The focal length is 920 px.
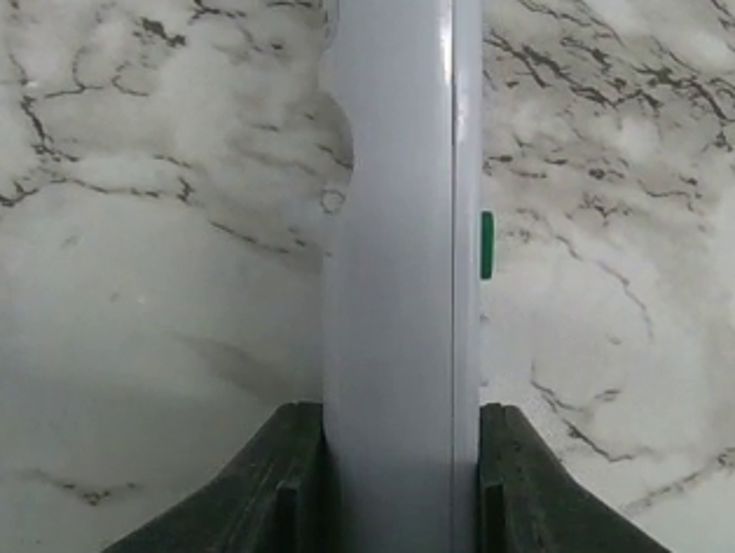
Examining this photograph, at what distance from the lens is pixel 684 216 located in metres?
0.178

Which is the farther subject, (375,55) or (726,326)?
(726,326)

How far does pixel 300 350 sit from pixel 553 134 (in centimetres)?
6.0

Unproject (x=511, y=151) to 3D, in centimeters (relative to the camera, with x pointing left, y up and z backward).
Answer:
(-2.6, 2.2, -16.5)

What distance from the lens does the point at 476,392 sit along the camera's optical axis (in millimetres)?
120

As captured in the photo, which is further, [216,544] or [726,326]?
[726,326]

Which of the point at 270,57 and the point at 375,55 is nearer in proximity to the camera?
the point at 375,55

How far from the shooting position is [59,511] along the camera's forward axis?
0.145 m

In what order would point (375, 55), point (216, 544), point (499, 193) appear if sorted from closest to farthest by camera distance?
point (216, 544)
point (375, 55)
point (499, 193)

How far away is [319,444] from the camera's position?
124 millimetres

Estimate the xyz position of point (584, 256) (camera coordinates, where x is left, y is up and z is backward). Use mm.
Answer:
(-41, 4, -171)

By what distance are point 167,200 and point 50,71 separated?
0.025m

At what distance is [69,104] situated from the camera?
0.141 metres

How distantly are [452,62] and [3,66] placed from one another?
0.217 ft

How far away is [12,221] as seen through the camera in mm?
140

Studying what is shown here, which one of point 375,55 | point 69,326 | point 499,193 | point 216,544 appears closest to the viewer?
point 216,544

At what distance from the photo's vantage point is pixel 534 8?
164 mm

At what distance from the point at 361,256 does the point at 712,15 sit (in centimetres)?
10.0

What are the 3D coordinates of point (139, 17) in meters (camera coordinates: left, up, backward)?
(0.034, 0.039, -0.143)

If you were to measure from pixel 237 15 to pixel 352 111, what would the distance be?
3.6cm

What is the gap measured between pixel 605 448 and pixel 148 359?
8.8 cm

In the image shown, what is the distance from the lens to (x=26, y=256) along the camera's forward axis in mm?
141

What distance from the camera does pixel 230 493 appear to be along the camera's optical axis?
0.104 m
